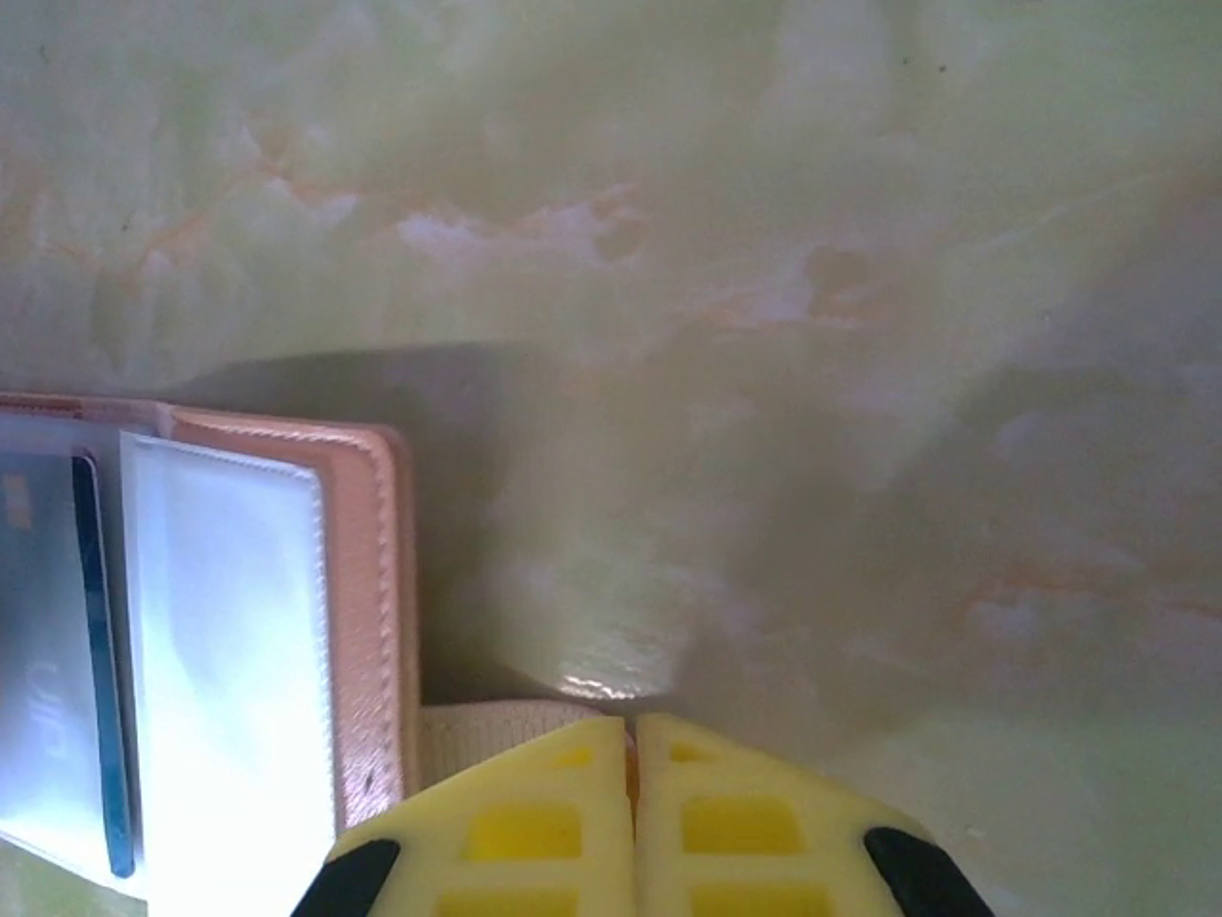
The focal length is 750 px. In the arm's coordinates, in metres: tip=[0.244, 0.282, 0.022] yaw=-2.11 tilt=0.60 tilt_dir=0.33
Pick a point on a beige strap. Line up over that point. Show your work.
Beige strap: pixel (487, 736)
Going straight down, the gripper lands at: (662, 723)
Offset right in the picture ≈ -0.026 m
Offset up in the picture ≈ -0.004 m
Picture right, in the arm's axes = (cos(yaw), sin(yaw)) = (cos(-2.11), sin(-2.11)) = (-0.513, -0.858)
Picture up, in the arm's axes = (-sin(yaw), cos(yaw)) = (0.858, -0.513)
Move = offset right × picture right + offset up × picture up = -0.026 × (-0.513, -0.858) + (-0.004) × (0.858, -0.513) = (0.010, 0.024) m
Goal = tip + move = (0.244, 0.282) + (0.010, 0.024) = (0.254, 0.306) m
Distance to move = √(0.010² + 0.024²) = 0.026 m
Lined up already (within 0.02 m)? 0.026 ≥ 0.02, so no
